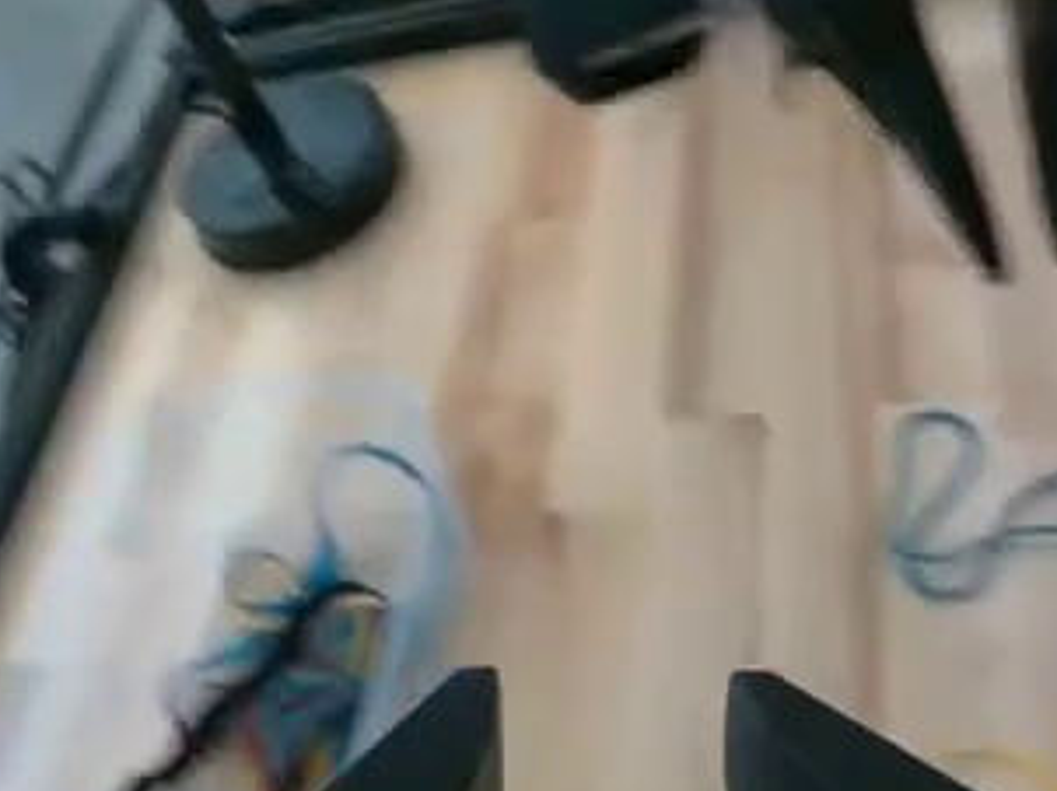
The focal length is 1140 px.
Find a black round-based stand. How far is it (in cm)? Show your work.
Pixel: (267, 218)
Endpoints: (214, 256), (375, 95)
Size in the image = sqrt((375 - 214)^2 + (256 - 95)^2) = 228 px
Actual size: about 12.4 cm
Distance = focal length * actual size / size in the image = 1140 * 12.4 / 228 = 62.0 cm
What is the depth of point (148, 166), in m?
0.665
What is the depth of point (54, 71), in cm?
256.5
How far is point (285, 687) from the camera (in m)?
0.430
